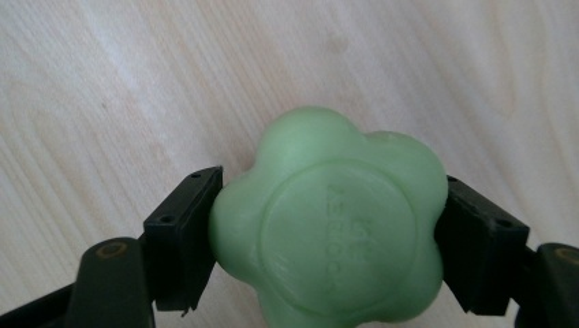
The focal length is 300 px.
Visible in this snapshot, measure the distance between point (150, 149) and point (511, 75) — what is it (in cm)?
15.2

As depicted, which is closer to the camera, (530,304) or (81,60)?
(530,304)

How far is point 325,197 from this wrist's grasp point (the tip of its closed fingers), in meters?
0.05

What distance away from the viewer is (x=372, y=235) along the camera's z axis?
6.6cm

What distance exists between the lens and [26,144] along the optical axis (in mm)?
116

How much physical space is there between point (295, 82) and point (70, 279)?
12.4cm

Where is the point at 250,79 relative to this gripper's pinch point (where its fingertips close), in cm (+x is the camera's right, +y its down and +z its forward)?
(-2.4, -4.0, 0.6)

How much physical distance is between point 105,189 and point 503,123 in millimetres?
168

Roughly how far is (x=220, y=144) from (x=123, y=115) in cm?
4.0

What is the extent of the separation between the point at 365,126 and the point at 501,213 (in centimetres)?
6.3

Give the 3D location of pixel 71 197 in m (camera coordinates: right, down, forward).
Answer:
(-0.088, 0.014, 0.119)

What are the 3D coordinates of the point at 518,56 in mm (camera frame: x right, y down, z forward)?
(96, -45, 123)

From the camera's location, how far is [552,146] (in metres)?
0.13

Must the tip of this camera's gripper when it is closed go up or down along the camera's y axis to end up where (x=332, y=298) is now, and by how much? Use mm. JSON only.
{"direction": "down", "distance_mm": 24}

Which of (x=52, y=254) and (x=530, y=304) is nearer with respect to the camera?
(x=530, y=304)

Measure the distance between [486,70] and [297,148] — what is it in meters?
0.10

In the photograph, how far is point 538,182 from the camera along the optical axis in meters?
0.13

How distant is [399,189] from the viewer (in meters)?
0.07

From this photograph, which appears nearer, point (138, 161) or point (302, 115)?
point (302, 115)

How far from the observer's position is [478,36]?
0.12m

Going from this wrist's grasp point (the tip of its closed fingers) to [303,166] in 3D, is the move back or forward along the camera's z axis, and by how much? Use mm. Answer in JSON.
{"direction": "back", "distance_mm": 46}

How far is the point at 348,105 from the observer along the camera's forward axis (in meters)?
0.12

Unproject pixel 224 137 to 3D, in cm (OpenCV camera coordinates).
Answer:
(-2.6, -1.1, 12.0)

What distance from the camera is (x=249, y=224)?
6.9cm

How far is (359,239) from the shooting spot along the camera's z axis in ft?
0.22
